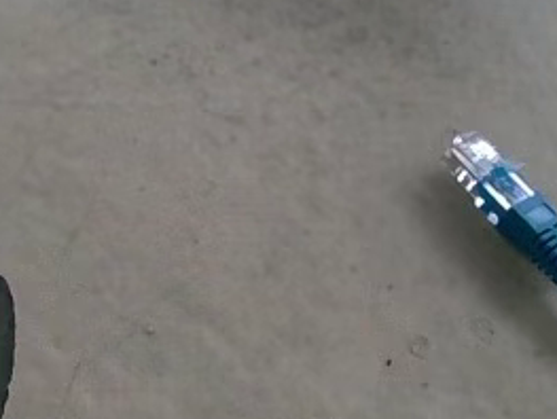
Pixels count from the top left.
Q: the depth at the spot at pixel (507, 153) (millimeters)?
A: About 208mm from the camera.
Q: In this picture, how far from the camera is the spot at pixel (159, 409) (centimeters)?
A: It's about 16.3cm away.
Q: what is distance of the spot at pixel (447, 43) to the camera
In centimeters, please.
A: It's 22.5cm away.
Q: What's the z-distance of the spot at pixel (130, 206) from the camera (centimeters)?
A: Maybe 18.6cm.
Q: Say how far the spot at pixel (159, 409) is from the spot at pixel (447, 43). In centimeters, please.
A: That's roughly 12.4cm.
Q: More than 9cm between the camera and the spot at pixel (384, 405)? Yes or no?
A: Yes.
